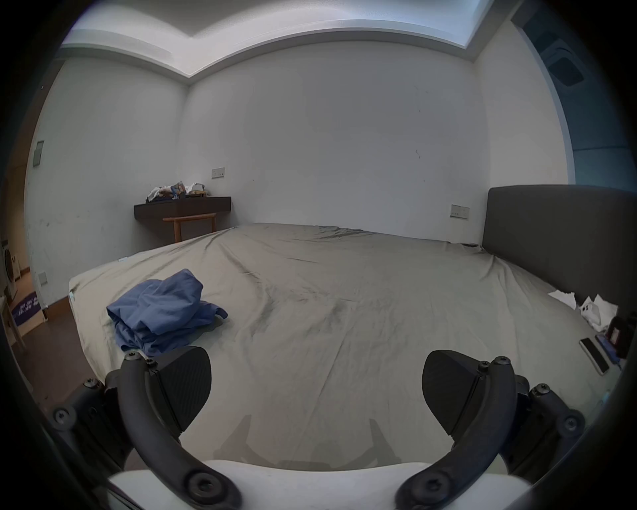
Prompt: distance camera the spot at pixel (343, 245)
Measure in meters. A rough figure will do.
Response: That's 0.91m.

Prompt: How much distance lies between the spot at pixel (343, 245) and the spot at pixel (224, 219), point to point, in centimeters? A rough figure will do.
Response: approx 138cm

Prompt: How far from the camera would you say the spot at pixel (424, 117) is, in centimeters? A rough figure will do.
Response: The depth is 107cm.

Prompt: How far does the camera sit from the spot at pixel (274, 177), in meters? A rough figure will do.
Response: I'd estimate 1.50m.

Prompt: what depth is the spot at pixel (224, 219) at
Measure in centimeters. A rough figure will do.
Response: It's roughly 172cm from the lens.

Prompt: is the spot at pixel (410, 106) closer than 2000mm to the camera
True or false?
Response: True

